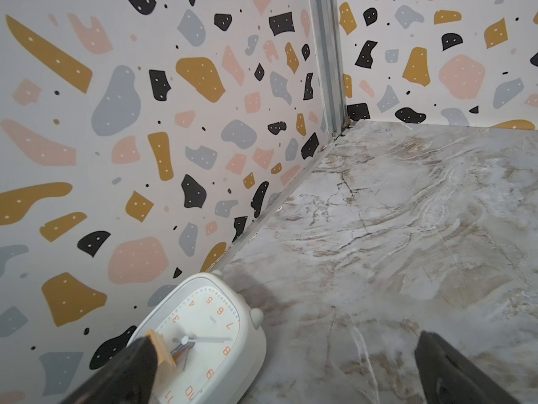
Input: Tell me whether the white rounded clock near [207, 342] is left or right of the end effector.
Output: left
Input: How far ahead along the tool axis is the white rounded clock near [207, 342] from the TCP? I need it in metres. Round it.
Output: 0.07 m
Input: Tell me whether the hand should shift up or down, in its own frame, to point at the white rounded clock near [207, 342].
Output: down
